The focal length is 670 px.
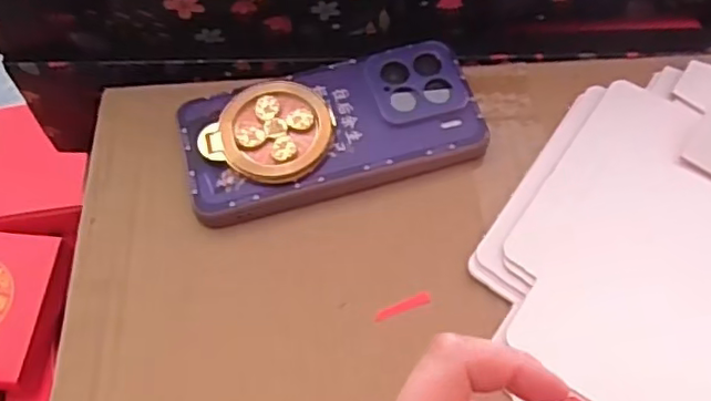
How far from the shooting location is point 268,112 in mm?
340

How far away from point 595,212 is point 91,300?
0.795 feet

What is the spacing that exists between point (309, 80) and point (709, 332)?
0.22 meters

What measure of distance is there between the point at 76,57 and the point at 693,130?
1.079 ft

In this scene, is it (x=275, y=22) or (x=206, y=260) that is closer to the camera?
(x=206, y=260)

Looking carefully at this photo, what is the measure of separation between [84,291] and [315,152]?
0.13 metres

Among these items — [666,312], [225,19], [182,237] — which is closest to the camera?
[666,312]

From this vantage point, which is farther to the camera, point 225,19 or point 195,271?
point 225,19

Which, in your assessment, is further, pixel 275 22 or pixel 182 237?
pixel 275 22

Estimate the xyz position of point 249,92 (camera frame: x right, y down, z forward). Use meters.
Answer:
(-0.055, -0.056, 0.345)

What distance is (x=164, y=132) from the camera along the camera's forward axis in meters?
0.35

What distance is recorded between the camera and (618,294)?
0.985 feet

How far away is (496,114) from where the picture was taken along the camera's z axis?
1.173 feet

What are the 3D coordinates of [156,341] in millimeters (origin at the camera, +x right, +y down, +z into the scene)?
(-91, 64, 304)

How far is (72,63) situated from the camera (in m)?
0.37

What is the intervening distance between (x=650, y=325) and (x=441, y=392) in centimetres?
13.9

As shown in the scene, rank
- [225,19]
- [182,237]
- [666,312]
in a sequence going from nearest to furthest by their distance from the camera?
[666,312] → [182,237] → [225,19]

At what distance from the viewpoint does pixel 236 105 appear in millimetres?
342

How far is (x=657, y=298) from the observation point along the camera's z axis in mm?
299

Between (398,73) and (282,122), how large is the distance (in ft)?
0.22

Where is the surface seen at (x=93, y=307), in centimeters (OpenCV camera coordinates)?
(-12.2, 5.0, 31.2)

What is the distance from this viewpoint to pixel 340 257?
0.32 metres

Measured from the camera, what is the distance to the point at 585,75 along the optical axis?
14.42 inches
